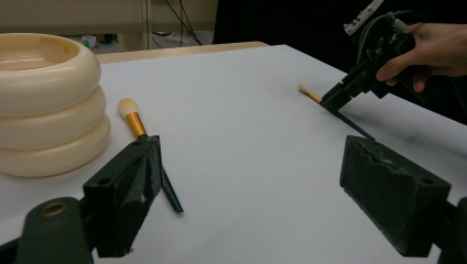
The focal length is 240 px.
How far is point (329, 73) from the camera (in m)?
0.56
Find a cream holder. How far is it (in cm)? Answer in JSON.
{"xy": [54, 119], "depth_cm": 18.4}
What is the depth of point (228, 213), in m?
0.22
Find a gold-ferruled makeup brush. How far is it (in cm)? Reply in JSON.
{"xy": [302, 88], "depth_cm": 45.1}
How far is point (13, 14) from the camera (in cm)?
120.9
